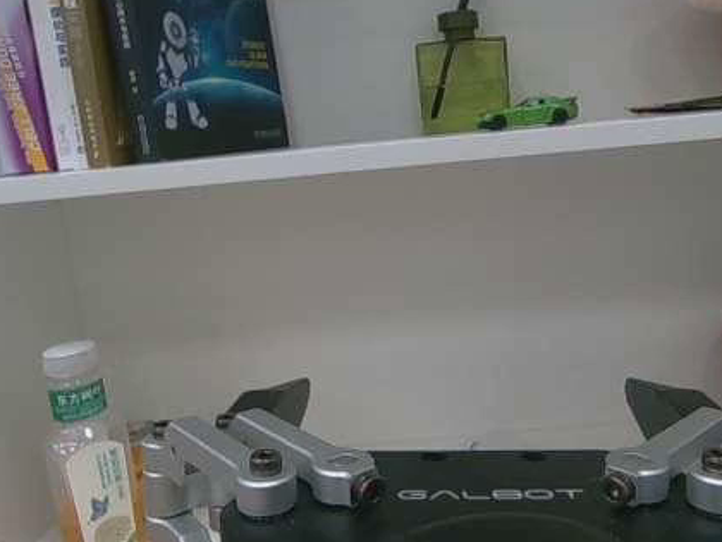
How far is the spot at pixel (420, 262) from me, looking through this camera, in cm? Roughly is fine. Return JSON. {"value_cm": 73}
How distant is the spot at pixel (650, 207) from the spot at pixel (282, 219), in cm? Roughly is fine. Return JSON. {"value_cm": 39}
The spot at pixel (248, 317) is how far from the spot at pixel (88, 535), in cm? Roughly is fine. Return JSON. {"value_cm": 26}
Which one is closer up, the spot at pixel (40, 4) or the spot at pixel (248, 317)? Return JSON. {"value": "spot at pixel (40, 4)"}
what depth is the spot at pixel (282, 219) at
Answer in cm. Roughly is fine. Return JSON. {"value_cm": 74}
